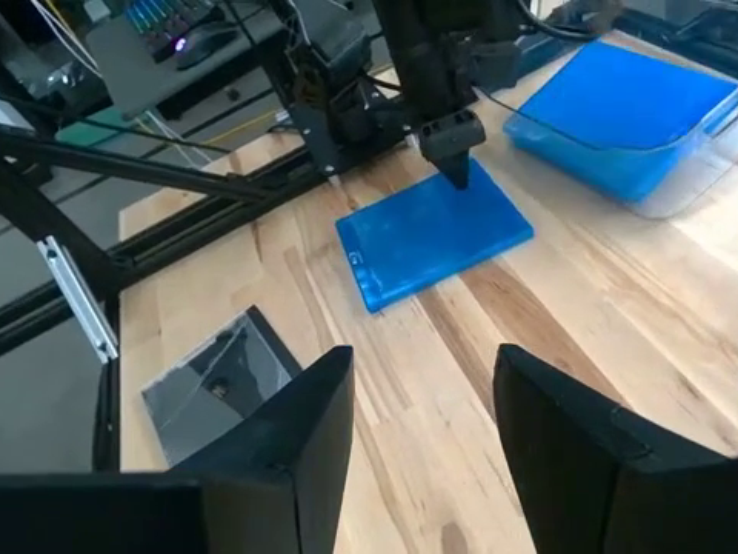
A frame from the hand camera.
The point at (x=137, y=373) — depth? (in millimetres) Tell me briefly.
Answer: The depth of the point at (x=137, y=373) is 528 mm.
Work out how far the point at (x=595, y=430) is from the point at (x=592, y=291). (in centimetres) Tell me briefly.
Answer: The distance of the point at (x=595, y=430) from the point at (x=592, y=291) is about 37.8 cm.
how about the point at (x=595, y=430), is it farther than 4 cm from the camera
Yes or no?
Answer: Yes.
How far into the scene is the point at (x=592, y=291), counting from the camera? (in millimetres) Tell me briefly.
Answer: The distance from the camera to the point at (x=592, y=291) is 411 mm.
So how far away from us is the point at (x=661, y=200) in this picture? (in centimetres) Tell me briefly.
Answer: In this image, the depth of the point at (x=661, y=200) is roughly 43.7 cm.
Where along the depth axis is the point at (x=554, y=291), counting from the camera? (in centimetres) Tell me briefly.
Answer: The point at (x=554, y=291) sits 42.3 cm from the camera.
